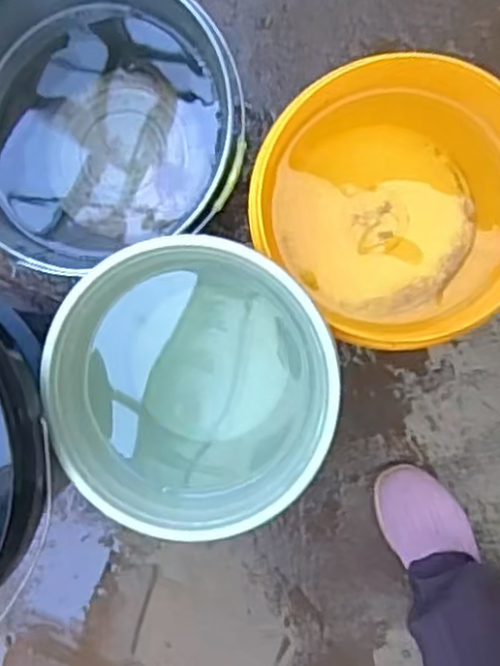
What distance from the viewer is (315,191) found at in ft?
2.91

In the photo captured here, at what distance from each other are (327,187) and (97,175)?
0.901ft

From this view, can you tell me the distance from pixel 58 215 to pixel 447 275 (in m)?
0.46

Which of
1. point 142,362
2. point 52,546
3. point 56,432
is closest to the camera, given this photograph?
point 56,432

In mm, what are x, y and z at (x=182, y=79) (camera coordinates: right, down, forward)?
(-80, -299, 869)

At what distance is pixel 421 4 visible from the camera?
3.022 feet

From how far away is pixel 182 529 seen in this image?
2.193ft

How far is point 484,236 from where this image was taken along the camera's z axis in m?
0.88

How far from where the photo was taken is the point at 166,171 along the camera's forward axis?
0.90 meters

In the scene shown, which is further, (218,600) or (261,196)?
(218,600)

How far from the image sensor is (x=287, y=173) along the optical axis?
88.9 cm

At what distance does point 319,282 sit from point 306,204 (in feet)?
0.31

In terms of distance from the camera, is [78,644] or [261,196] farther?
[78,644]

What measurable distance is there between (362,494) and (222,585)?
218mm

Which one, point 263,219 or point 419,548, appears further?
point 419,548

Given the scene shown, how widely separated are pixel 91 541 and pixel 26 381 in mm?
427

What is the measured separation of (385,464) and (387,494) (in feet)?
0.12

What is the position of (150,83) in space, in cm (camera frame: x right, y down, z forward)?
(-11.8, -29.6, 86.9)

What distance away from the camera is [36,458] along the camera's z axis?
0.61 meters

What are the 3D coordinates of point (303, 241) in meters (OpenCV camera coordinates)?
(0.063, -0.110, 0.900)

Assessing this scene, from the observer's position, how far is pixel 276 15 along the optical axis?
934 mm

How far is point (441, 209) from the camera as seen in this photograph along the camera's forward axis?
2.888 ft

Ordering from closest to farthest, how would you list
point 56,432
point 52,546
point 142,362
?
point 56,432
point 142,362
point 52,546
